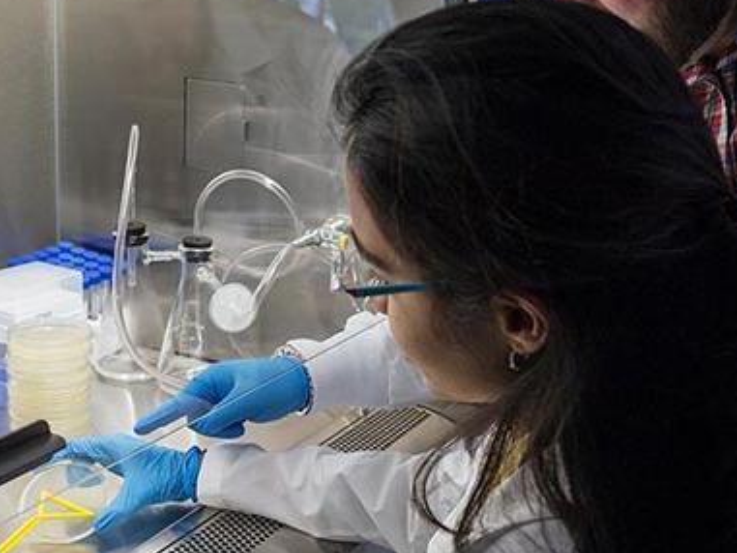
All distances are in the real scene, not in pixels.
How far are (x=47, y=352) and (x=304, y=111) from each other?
0.61 m

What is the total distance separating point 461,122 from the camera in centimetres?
86

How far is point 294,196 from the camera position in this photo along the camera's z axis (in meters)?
1.84

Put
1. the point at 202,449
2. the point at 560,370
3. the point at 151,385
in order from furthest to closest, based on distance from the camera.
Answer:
1. the point at 151,385
2. the point at 202,449
3. the point at 560,370

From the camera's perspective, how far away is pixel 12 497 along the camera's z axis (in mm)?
1313

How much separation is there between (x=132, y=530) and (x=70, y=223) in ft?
2.57

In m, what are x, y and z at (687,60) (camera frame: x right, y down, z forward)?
(0.44, -0.30, 1.42)

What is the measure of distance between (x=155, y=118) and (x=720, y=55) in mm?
946

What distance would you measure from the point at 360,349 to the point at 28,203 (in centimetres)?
69

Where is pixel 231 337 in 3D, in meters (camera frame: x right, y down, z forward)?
(-0.24, 0.10, 1.81)

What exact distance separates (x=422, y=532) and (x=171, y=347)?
2.20ft

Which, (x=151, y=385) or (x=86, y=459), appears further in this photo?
(x=151, y=385)

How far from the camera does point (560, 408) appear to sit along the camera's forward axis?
91 centimetres

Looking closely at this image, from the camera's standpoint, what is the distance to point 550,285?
886mm

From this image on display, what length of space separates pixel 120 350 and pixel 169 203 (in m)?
0.28

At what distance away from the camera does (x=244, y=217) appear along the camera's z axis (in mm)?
1850

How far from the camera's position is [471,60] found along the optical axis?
864 millimetres

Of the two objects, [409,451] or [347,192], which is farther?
[409,451]

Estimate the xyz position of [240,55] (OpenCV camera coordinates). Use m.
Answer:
(-0.22, -0.38, 1.78)

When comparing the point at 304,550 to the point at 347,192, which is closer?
the point at 347,192

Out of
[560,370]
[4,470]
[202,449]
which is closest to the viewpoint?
[560,370]

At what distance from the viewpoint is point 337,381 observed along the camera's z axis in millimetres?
1575

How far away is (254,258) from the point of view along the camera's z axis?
1847 millimetres
